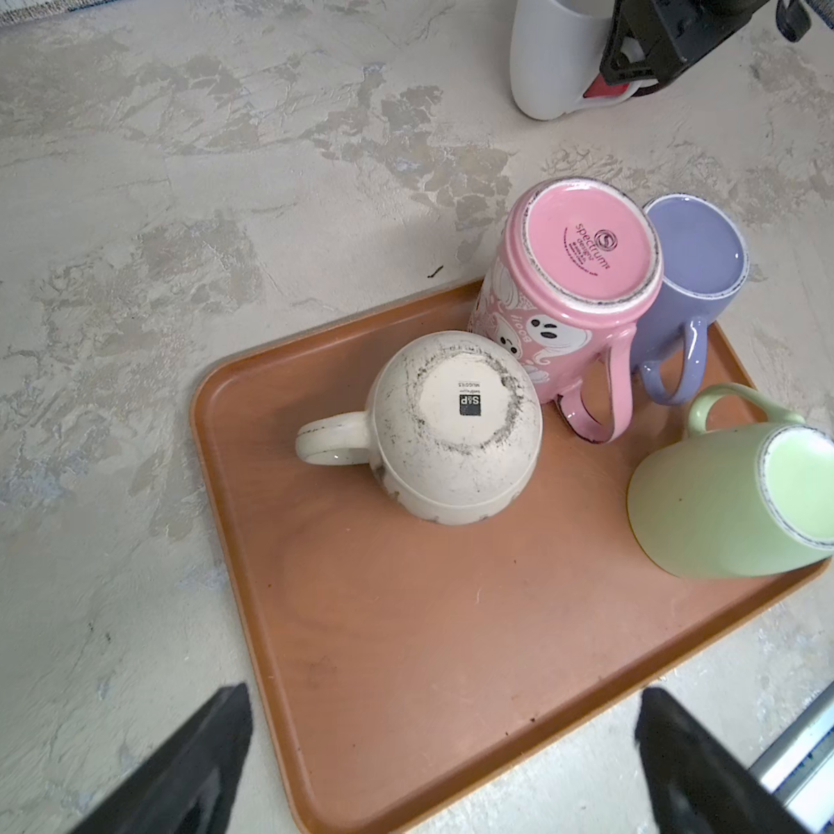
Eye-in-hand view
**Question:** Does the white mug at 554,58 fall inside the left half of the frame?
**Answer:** no

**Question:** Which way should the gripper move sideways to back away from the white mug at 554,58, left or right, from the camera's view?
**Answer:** left

